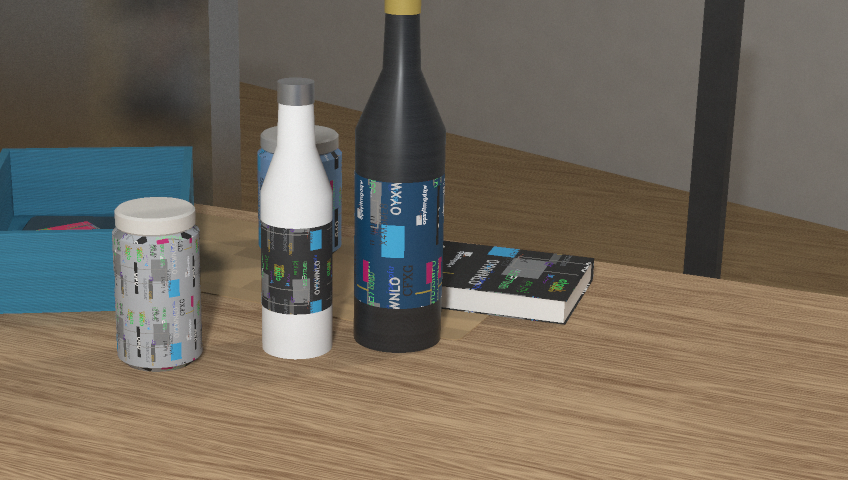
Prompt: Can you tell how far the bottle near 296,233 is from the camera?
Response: 1.22 metres

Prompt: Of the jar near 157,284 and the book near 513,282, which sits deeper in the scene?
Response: The book

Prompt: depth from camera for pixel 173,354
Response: 1.22 metres

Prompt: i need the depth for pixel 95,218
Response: 1.57 metres

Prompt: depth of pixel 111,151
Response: 1.60 metres

